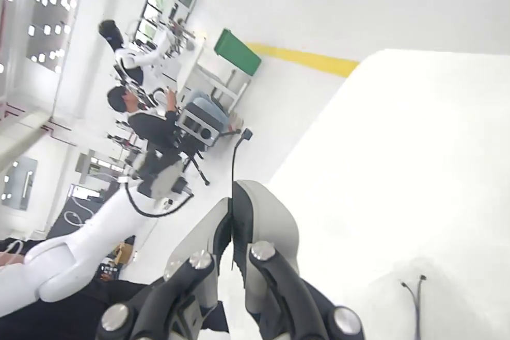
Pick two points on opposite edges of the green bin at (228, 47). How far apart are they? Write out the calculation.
Actual size ≈ 49.1 cm
Edge pixels: (218, 39), (258, 66)
Size in the image = √((258 - 218)² + (66 - 39)²) = 48 px
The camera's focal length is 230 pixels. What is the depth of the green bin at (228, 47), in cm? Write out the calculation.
Depth = focal length · actual size / size in the image = 230 · 49.1 / 48 = 235.3 cm
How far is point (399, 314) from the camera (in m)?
0.26
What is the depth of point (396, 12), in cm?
126.8
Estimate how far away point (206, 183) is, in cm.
254.0
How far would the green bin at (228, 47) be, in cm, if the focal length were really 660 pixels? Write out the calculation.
Depth = focal length · actual size / size in the image = 660 · 49.1 / 48 = 675.1 cm
